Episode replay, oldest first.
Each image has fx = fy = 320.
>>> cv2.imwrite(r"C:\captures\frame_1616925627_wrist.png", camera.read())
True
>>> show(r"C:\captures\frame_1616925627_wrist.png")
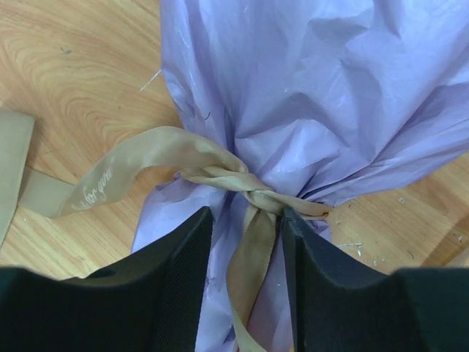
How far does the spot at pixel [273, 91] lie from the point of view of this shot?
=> roughly 5.3 in
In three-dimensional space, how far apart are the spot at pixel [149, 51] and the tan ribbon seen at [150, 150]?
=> roughly 4.0 in
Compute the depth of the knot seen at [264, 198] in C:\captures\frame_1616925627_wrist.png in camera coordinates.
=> roughly 5.6 in
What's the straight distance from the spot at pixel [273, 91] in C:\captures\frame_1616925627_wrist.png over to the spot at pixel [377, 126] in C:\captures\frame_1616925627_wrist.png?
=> roughly 1.8 in
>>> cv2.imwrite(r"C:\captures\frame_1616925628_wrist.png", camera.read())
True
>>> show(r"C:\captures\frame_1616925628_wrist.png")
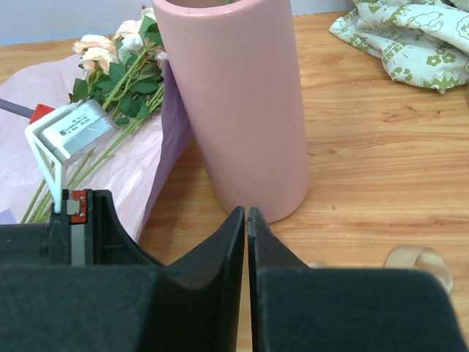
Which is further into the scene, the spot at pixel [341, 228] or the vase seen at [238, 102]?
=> the spot at pixel [341, 228]
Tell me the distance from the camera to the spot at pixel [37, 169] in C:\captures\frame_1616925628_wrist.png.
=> roughly 20.5 in
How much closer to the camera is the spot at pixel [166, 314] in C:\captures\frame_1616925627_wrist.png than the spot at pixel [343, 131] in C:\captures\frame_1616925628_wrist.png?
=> 14.7 in
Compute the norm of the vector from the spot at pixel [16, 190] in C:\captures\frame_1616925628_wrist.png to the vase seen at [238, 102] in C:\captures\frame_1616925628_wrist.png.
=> roughly 17.0 in
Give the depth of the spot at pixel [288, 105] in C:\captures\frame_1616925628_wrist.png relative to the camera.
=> roughly 10.5 in
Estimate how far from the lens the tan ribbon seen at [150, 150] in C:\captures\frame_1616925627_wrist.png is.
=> roughly 5.5 in
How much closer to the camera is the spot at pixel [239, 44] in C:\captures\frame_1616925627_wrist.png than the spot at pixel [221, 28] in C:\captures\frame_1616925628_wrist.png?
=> 2.2 in
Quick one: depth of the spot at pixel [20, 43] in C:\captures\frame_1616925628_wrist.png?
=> roughly 28.8 in
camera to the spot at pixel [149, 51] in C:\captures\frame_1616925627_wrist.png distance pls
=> roughly 8.2 in
